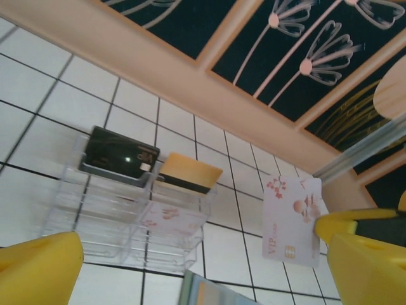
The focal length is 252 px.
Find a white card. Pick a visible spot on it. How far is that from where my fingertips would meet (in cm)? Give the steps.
Where the fingertips would meet: at (205, 245), depth ≈ 9.4 cm
White card: at (292, 219), depth ≈ 23.8 cm
Forward = object depth − fingertip depth = 23.8 − 9.4 = 14.4 cm
Right of the fingertips ≈ 8.5 cm
Down from the fingertips ≈ 2.8 cm
Straight-line distance = √(forward² + right² + down²) = √(14.4² + 8.5² + 2.8²) = 17.0 cm
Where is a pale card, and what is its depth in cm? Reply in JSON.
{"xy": [166, 217], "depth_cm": 33.3}
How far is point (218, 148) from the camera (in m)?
0.617
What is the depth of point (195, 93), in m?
0.635
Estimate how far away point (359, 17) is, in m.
0.532
